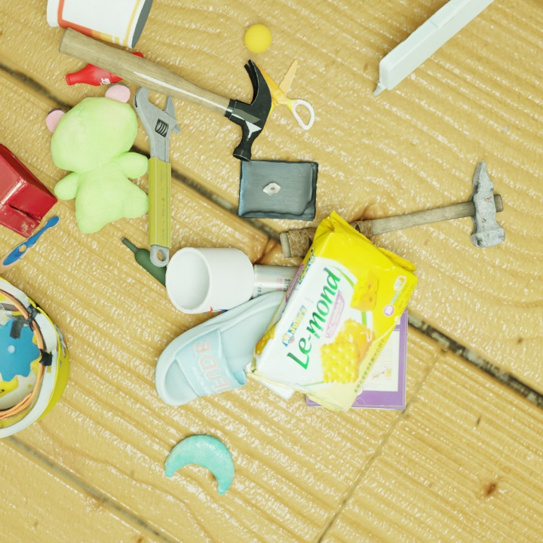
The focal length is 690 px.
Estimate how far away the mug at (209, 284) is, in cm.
99.1
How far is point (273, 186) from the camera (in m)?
1.01
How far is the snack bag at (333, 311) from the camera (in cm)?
94.0
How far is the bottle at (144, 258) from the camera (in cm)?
103.7
